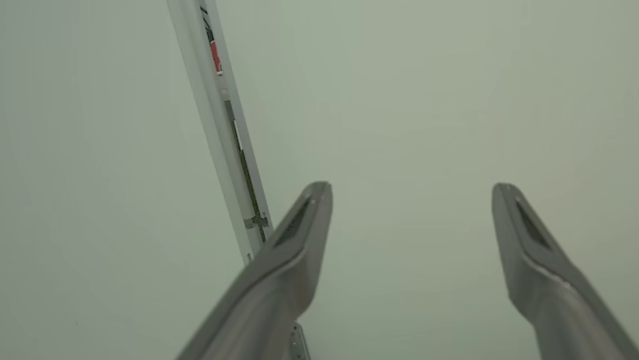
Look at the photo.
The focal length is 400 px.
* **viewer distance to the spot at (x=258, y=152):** 859 mm
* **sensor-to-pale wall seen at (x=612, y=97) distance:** 478 mm
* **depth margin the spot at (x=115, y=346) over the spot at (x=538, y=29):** 79 mm
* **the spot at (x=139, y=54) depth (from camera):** 617 mm
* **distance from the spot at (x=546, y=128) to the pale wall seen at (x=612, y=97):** 96 mm
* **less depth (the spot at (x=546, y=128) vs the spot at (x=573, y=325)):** the spot at (x=573, y=325)
